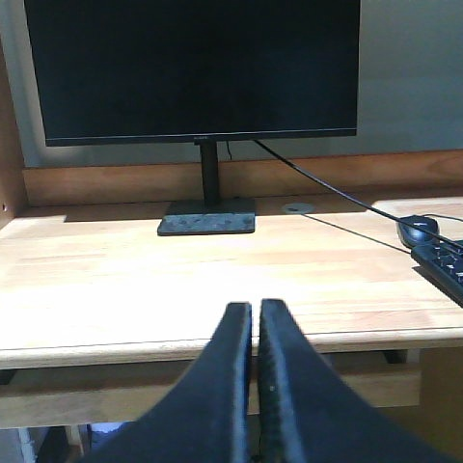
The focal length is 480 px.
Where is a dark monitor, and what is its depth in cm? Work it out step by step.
Pixel: (133, 71)
Edges: (42, 117), (356, 117)
Size in pixels = 356 - 42 = 314 px
Physical size ~ 52.7 cm
Distance from the camera = focal length * physical size / size in pixels = 480 * 52.7 / 314 = 80.6 cm
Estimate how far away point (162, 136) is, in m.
0.820
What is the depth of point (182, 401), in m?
0.074
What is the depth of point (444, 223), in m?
0.840
